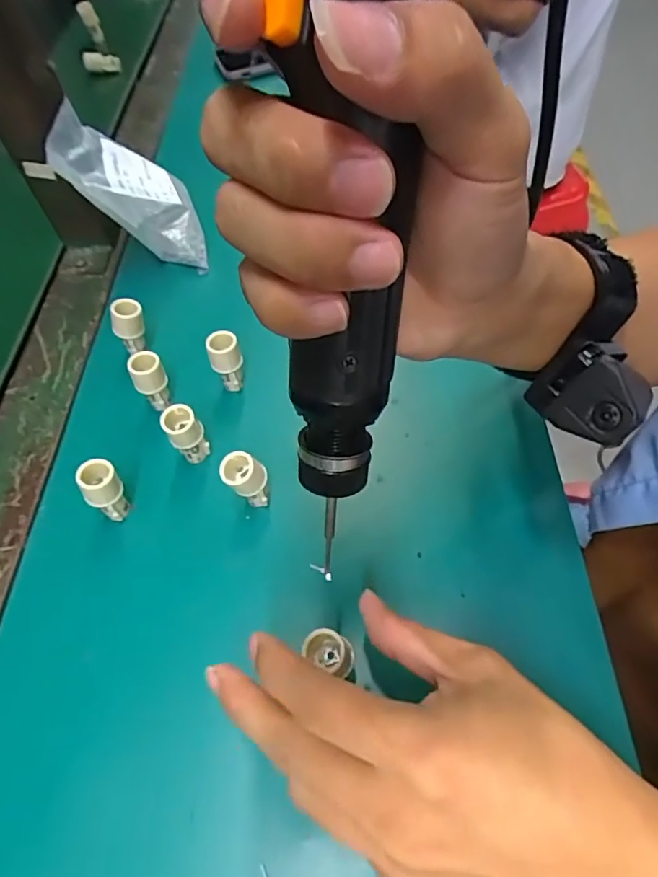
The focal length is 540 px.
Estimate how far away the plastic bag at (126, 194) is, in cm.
42.5
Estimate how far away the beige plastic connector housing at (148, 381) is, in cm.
34.4
